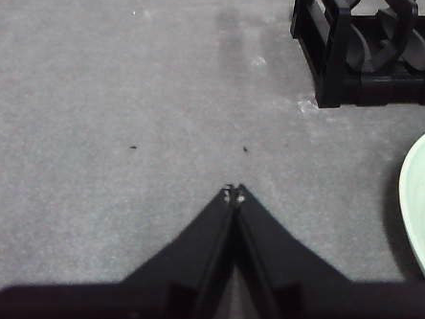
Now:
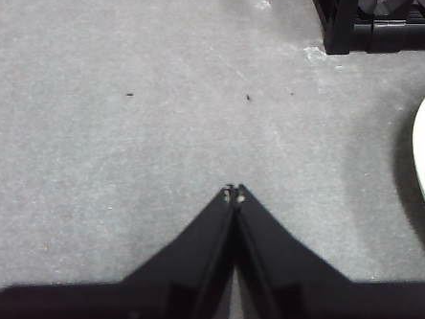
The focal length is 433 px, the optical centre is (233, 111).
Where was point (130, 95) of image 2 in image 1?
[134, 147]
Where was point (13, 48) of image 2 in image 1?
[25, 104]
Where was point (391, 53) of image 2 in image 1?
[379, 106]
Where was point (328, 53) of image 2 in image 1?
[320, 106]
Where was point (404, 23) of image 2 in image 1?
[389, 78]
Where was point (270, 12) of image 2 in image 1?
[265, 68]
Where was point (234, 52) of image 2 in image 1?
[232, 106]
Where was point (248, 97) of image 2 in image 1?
[245, 149]
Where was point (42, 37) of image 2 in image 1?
[52, 94]
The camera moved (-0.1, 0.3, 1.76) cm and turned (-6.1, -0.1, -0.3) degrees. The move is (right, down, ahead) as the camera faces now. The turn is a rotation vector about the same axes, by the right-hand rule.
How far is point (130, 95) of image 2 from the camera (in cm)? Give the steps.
Same point in image 1: (134, 147)
Lens distortion: small
Corrected for the turn = (134, 147) rotated by (6.1, 0.1, 0.3) degrees = (135, 100)
Parallax in x = 135 - 130 = 5 px, too small to triangulate
Depth ~ 26.8 cm
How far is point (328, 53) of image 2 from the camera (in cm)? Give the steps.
Same point in image 1: (320, 106)
Lens distortion: small
Corrected for the turn = (320, 106) rotated by (6.1, 0.1, 0.3) degrees = (322, 60)
Parallax in y = 60 - 53 = 7 px, too small to triangulate
Depth ~ 30.9 cm
